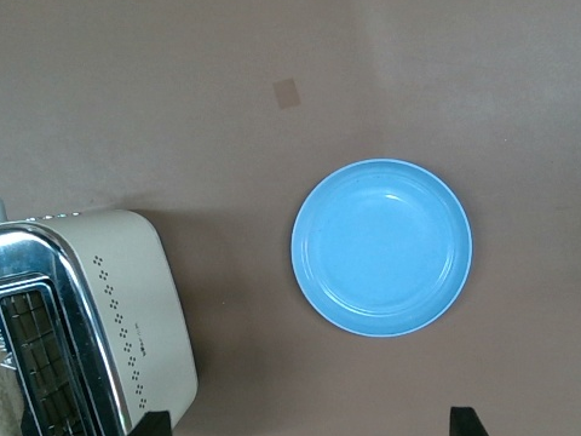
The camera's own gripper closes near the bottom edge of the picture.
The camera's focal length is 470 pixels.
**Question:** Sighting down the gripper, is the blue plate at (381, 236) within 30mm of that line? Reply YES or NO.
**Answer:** NO

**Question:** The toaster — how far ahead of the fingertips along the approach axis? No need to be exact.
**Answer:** 203mm

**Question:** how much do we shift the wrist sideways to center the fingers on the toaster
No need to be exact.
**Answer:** 204mm left

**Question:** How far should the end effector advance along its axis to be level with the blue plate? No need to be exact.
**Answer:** 372mm

